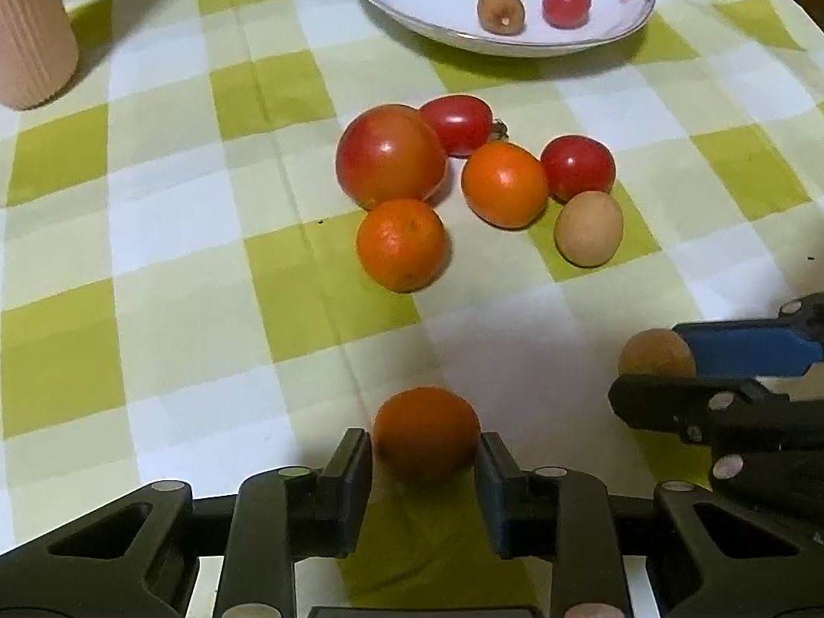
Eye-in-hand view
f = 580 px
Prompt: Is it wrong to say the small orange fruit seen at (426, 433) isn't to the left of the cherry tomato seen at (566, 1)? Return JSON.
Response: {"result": "yes"}

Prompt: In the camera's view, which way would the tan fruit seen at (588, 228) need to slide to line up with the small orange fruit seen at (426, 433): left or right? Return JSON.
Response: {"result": "left"}

